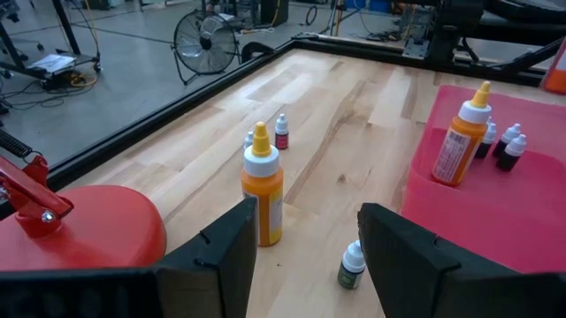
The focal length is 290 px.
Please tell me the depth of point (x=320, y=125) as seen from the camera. Approx. 45.3 cm
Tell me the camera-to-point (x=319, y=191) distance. Approx. 33.5 cm
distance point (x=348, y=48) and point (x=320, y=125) Approx. 38.0 cm
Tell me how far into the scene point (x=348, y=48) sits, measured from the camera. Approx. 73.2 cm
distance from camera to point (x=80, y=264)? Approx. 22.1 cm
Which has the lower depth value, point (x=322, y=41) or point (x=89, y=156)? Point (x=89, y=156)
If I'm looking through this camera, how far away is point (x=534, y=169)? Approx. 37.1 cm
